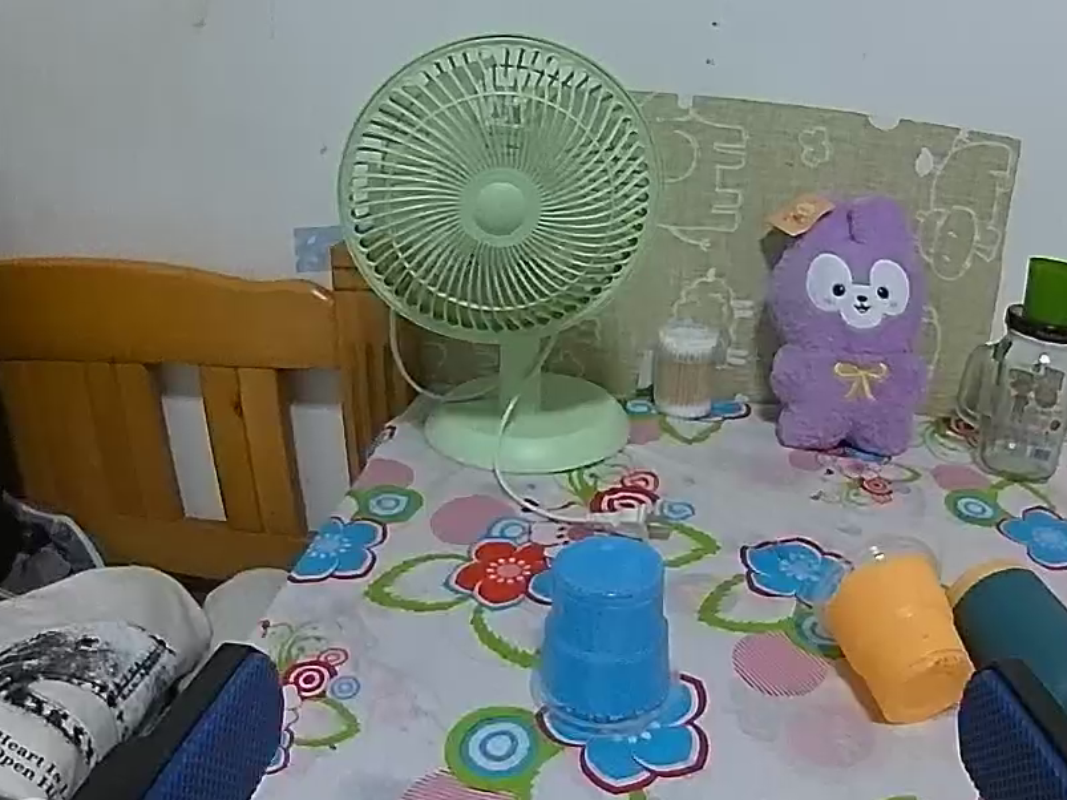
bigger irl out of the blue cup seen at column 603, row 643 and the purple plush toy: the purple plush toy
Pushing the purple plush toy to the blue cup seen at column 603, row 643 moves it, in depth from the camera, closer
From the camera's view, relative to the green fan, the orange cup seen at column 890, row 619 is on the right.
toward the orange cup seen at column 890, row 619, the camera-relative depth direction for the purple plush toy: closer
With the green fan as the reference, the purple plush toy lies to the right in the picture.
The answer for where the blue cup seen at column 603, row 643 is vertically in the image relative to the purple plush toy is down.
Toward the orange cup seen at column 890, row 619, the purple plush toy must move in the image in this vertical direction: down.
